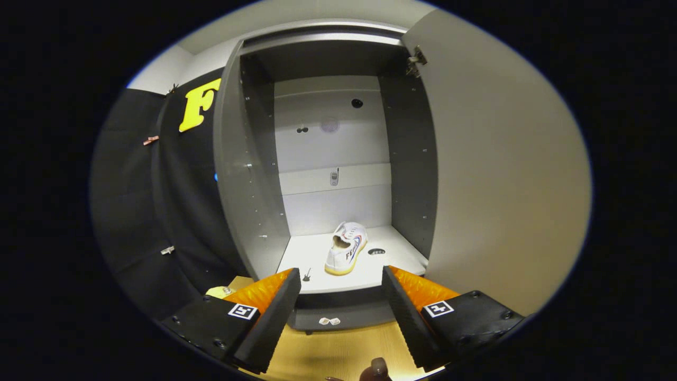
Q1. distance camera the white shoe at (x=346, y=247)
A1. 37.5 cm.

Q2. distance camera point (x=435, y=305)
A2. 6.7 cm.

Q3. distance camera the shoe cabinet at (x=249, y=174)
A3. 28.9 cm.

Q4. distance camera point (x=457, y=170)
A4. 21.9 cm.

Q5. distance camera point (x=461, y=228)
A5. 22.1 cm.

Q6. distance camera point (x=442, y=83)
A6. 17.9 cm.

